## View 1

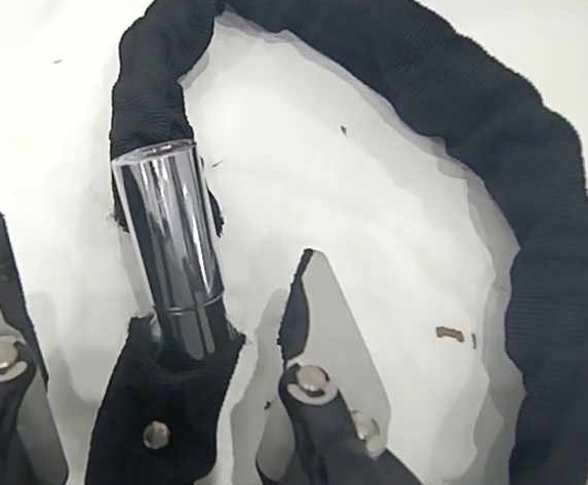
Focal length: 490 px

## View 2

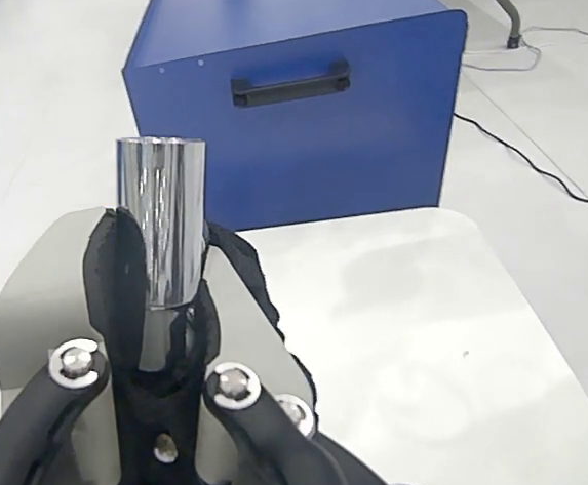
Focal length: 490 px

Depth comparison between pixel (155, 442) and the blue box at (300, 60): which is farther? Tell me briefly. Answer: The blue box at (300, 60) is deeper.
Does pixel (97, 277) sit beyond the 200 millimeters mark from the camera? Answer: no
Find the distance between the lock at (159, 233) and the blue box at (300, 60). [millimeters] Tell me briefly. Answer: approx 552 millimeters
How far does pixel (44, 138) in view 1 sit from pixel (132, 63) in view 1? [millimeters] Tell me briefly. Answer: ~40 millimeters
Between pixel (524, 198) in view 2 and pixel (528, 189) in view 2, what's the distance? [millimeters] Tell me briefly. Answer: Looks like 54 millimeters.
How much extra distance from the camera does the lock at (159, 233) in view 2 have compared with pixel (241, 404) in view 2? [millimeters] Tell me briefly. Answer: Estimated 23 millimeters.
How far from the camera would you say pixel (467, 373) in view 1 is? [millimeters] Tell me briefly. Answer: Pixel (467, 373) in view 1 sits about 153 millimeters away.
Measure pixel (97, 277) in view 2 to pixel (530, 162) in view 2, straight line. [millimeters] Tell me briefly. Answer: Roughly 1899 millimeters.
